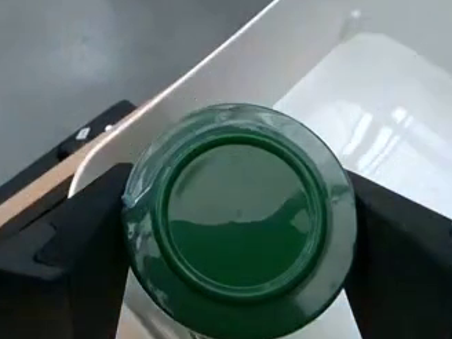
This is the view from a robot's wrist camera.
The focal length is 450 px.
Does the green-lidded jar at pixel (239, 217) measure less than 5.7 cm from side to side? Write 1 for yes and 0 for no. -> 1
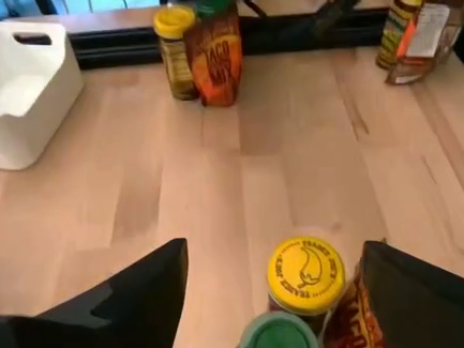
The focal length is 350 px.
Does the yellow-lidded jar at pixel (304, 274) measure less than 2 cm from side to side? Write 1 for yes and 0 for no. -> 0
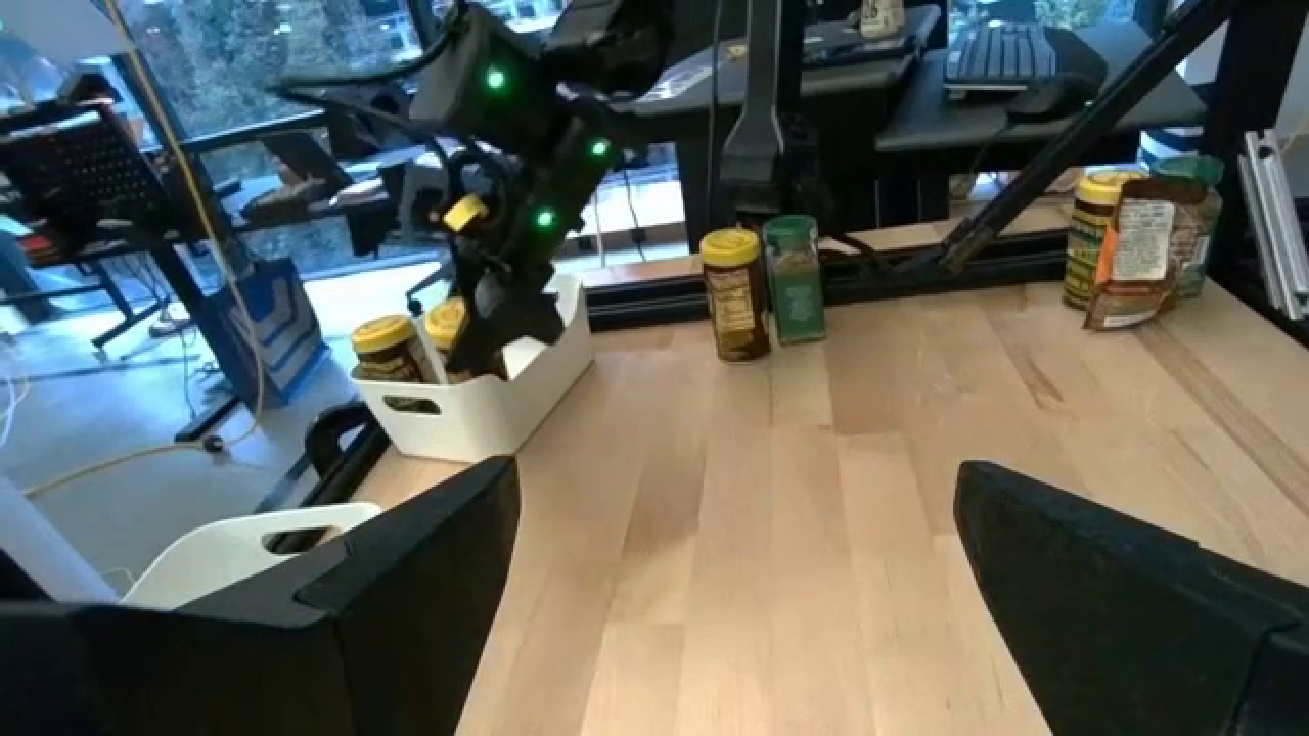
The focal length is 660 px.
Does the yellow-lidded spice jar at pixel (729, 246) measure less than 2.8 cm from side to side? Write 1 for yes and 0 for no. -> 0
